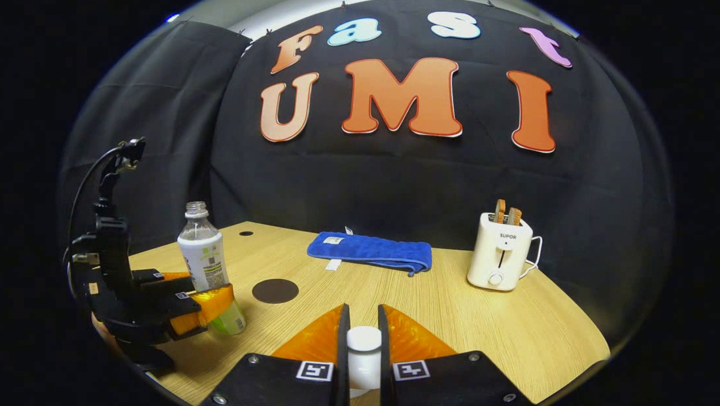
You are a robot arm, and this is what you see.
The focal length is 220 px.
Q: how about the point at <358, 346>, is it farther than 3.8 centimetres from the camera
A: Yes
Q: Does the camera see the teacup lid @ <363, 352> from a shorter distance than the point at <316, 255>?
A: Yes
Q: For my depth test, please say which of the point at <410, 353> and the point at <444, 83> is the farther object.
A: Farther: the point at <444, 83>
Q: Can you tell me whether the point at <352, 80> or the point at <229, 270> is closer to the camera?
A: The point at <229, 270> is nearer.
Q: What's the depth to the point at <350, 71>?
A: About 55 centimetres from the camera.
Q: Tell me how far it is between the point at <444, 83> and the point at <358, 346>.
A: ~64 centimetres
